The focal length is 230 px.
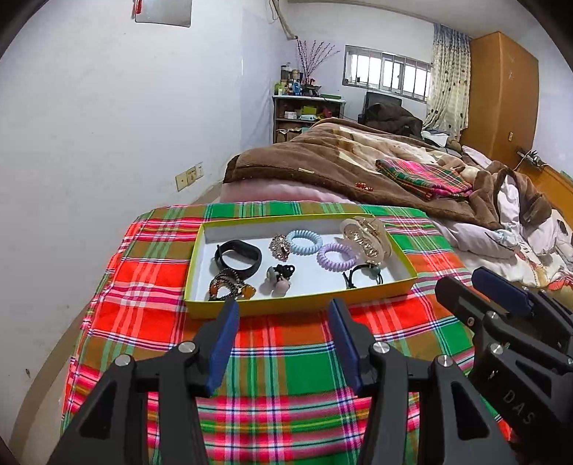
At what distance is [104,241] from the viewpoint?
0.722 metres

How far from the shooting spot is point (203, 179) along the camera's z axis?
134.9 centimetres

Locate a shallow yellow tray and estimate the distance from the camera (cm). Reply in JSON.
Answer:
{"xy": [300, 303], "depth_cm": 23.2}

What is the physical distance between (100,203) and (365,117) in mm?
2435

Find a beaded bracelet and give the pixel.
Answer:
[227, 283]

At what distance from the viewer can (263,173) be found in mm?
561

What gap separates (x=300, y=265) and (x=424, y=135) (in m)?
2.552

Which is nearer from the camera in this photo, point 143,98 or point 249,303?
point 249,303

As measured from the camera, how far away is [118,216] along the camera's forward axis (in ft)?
2.575

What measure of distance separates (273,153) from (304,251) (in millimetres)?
400

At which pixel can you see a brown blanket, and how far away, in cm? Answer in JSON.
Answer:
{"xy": [322, 165], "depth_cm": 62.3}

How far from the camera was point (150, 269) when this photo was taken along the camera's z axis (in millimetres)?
279

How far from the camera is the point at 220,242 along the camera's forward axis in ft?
1.108

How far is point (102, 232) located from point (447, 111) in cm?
316.3

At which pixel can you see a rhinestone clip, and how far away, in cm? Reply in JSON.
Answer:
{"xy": [280, 246], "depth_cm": 32.7}

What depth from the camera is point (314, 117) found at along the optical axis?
215.4 centimetres

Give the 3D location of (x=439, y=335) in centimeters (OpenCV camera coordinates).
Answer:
(18.7, 12.3, 20.8)

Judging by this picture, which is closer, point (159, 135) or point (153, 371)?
point (153, 371)

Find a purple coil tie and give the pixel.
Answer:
(337,255)

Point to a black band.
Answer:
(237, 257)

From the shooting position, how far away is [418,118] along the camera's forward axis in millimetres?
2046

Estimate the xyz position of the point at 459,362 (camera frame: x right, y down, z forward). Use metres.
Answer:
(0.207, 0.149, 0.174)
